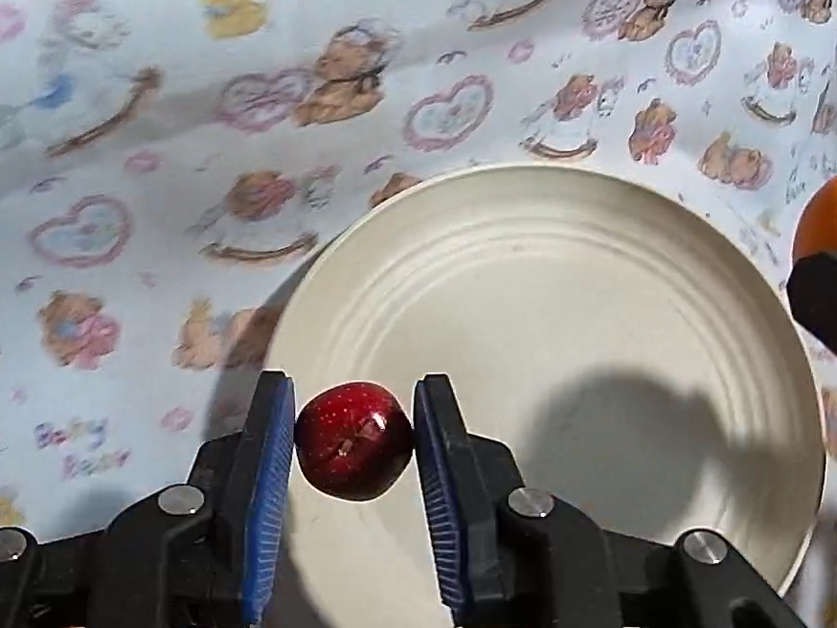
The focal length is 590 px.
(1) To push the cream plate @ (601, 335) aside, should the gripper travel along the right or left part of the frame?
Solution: right
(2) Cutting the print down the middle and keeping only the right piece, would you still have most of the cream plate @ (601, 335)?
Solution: yes
